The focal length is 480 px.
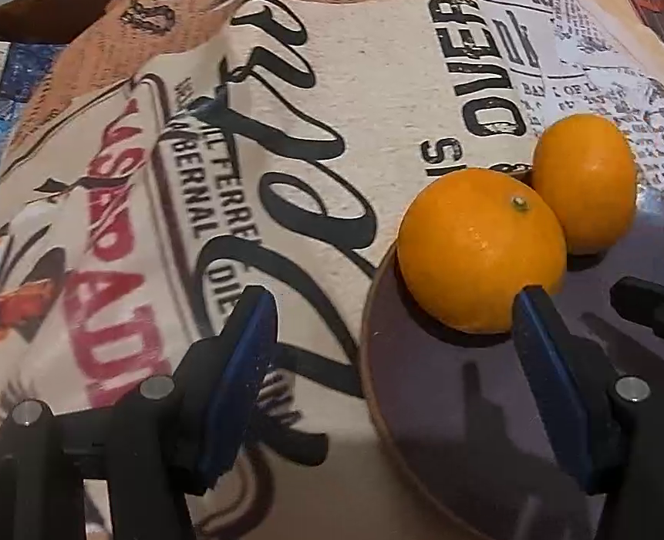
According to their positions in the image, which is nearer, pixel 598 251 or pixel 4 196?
pixel 598 251

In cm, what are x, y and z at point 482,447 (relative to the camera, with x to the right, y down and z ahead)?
(5.1, 6.6, 15.6)

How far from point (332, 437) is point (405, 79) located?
0.673ft

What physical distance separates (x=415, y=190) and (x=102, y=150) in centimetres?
18.5

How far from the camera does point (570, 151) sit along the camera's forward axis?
0.565ft

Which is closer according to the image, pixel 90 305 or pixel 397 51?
pixel 90 305

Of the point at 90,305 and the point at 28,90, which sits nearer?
the point at 90,305

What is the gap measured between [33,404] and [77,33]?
70.6 cm

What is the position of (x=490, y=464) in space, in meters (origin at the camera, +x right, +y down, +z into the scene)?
(0.052, 0.071, 0.151)

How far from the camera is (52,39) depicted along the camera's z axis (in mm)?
581

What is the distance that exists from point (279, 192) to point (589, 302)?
156mm

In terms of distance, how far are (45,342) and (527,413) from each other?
191 mm

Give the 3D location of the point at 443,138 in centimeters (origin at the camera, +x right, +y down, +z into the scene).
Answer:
(6.1, -7.2, 24.8)

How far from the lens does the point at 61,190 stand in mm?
253

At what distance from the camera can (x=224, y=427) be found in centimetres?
8.6

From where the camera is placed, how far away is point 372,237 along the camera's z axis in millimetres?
222

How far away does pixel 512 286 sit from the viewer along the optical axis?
15.4cm

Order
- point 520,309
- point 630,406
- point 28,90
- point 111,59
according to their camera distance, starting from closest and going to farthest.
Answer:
point 630,406 < point 520,309 < point 111,59 < point 28,90

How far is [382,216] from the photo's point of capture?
0.749ft

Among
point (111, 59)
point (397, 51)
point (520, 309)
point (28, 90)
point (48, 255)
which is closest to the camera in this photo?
point (520, 309)

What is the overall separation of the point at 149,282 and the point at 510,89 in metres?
0.230

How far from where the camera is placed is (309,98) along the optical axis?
259 millimetres

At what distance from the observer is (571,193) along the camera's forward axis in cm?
17.3
